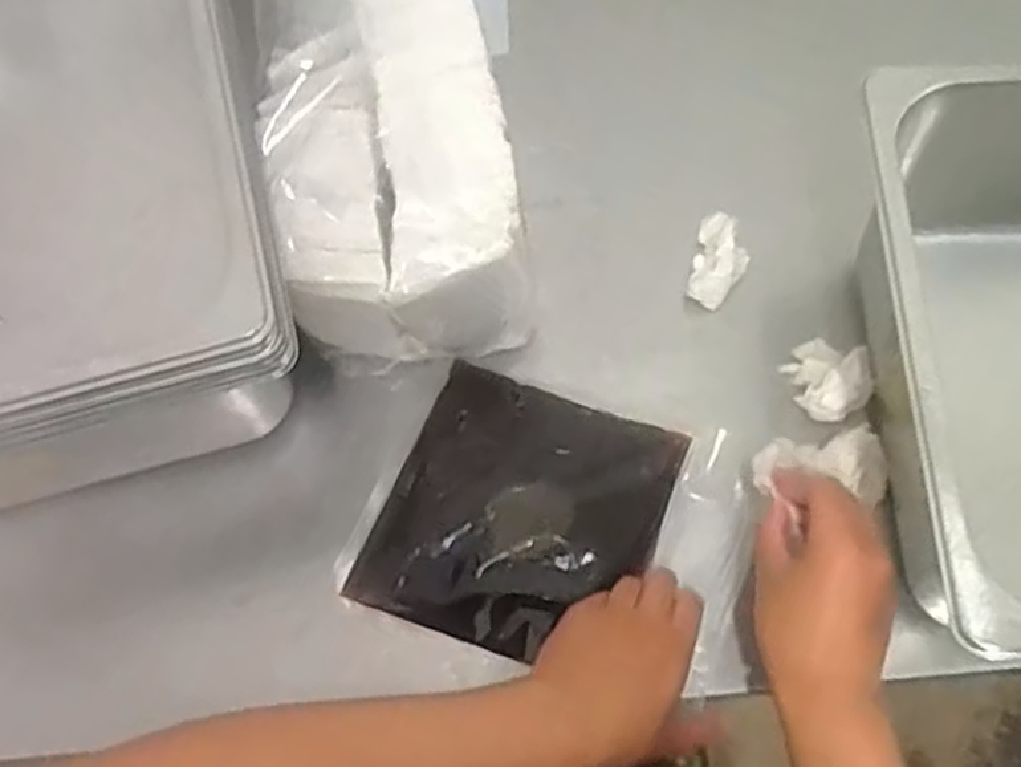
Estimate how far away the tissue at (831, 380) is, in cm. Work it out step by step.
Edges: (777, 369), (871, 369)
Physical span ≈ 6.1 cm
Span in pixels = 871 − 777 = 94 px
Focal length ≈ 940 px
Depth = focal length × physical span ÷ span in pixels = 940 × 6.1 ÷ 94 = 61.0 cm
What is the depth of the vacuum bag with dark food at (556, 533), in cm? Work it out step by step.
Edges: (336, 558), (760, 671)
Physical span ≈ 27.0 cm
Span in pixels = √((760 − 336)² + (671 − 558)²) = 439 px
Depth = focal length × physical span ÷ span in pixels = 940 × 27.0 ÷ 439 = 57.8 cm
